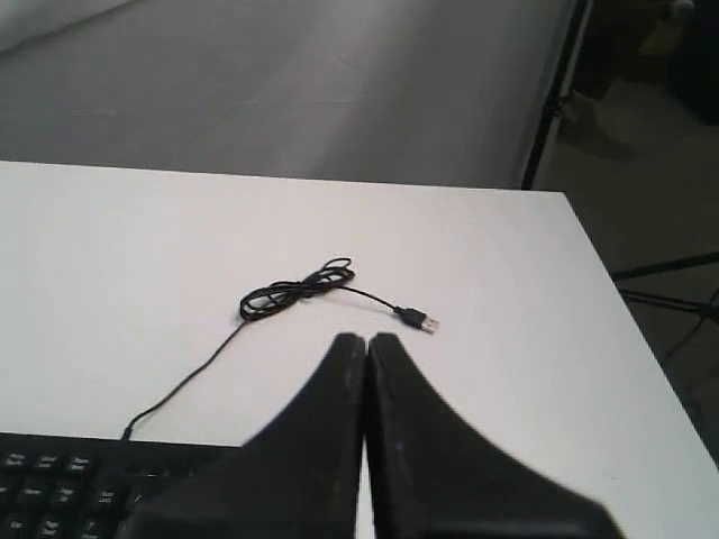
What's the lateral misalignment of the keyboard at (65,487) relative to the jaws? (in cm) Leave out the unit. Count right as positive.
-16.7

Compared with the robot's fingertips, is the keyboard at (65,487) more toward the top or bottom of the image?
Bottom.

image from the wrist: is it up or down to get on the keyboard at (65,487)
down

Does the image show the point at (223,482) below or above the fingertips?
Below.

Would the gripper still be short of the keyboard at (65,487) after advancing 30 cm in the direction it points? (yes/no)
No.

